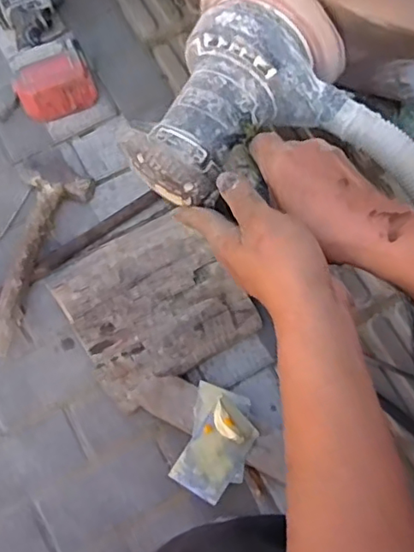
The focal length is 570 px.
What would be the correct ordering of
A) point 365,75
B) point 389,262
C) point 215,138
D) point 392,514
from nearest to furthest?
point 392,514, point 389,262, point 215,138, point 365,75

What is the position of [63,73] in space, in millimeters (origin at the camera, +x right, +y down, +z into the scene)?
(-228, -320, 953)

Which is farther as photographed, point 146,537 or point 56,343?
point 56,343

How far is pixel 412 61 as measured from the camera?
51.3 cm

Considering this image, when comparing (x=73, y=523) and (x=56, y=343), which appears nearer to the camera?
(x=73, y=523)

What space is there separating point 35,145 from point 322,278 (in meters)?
0.728

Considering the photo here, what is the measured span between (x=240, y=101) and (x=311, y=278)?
7.21 inches

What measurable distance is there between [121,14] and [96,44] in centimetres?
7.6

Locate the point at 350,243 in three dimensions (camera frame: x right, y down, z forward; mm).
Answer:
(104, -23, 418)

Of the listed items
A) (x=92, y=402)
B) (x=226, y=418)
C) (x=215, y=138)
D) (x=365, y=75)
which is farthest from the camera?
(x=92, y=402)

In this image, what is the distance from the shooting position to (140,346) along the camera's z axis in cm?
79.7

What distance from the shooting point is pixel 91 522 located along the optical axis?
0.788m

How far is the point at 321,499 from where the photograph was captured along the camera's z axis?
32.6 centimetres

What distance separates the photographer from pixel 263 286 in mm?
418

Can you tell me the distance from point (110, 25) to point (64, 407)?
675 millimetres

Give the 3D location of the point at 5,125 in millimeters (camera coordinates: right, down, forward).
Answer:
(-341, -254, 1006)

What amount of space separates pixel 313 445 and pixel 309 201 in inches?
7.11

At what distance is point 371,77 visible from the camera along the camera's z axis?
21.29 inches

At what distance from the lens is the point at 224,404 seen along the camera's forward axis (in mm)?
770

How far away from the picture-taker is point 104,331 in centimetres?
80.2

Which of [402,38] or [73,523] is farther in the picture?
[73,523]

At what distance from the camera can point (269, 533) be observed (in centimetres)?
36.3

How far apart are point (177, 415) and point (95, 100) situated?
554 mm
